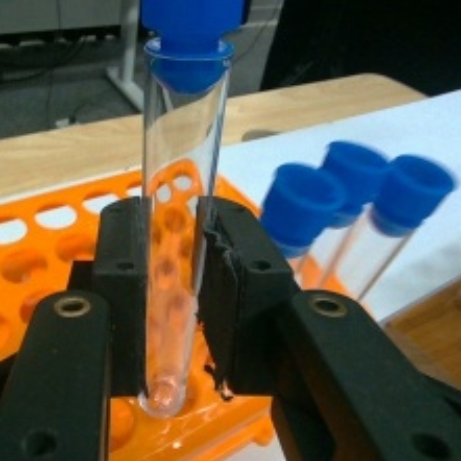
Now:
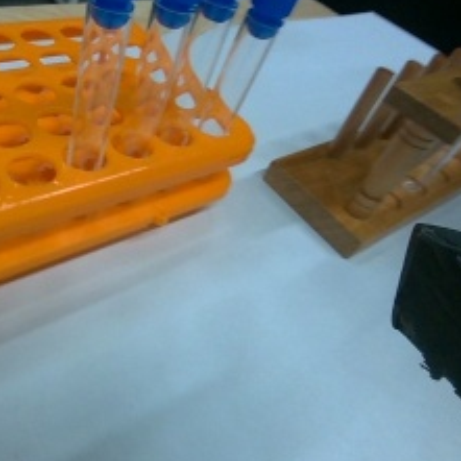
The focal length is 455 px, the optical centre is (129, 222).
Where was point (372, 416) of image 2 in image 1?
out of view
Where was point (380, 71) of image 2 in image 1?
out of view
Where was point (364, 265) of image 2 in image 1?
out of view
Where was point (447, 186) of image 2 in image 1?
out of view
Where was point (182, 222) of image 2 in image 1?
hidden
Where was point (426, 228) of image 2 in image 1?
on the gripper
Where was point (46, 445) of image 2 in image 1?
out of view
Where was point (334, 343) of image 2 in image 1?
out of view
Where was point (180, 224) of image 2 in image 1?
hidden
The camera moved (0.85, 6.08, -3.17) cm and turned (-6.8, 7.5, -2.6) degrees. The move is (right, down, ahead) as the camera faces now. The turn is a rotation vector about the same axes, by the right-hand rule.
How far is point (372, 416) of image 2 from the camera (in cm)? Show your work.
Same point in image 1: out of view, so can't triangulate
Depth ≈ 18.2 cm
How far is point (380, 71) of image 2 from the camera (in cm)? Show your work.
Same point in image 1: out of view, so can't triangulate
Depth ≈ 23.8 cm
